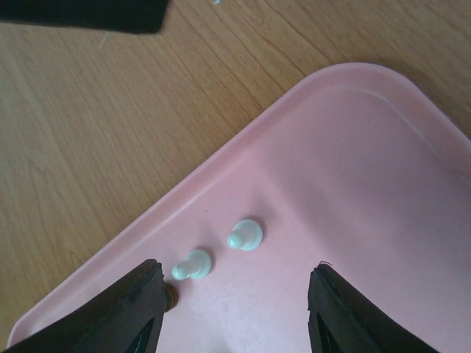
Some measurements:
(1) aligned with the pink tray at <350, 170> within 30 millimeters? True or false?
Solution: False
(2) Looking down the gripper's axis, how far ahead of the tips is the white pawn at <246, 237>? In mm, please.
Solution: 40 millimeters
(3) Going 30 millimeters along the direction the fingers point: short of the pink tray at <350, 170> still? True or false?
Solution: True
(4) Please report the left/right offset of the white pawn at <246, 237> from the gripper. In mm, please.
Solution: 3 millimeters right
